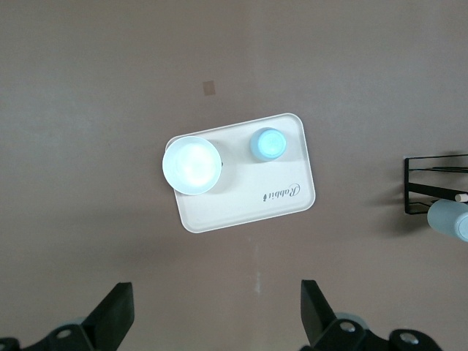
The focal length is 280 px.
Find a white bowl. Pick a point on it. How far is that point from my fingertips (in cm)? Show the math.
Where the fingertips would meet: at (218, 285), depth ≈ 16.4 cm
White bowl: at (191, 160), depth ≈ 60.9 cm
Forward = object depth - fingertip depth = 60.9 - 16.4 = 44.5 cm
Right of the fingertips ≈ -8.6 cm
Down from the fingertips ≈ -10.1 cm
Total distance = √(forward² + right² + down²) = √(44.5² + (-8.6)² + (-10.1)²) = 46.4 cm
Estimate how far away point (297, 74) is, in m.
0.614
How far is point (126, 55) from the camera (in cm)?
60.3
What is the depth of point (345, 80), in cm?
61.8
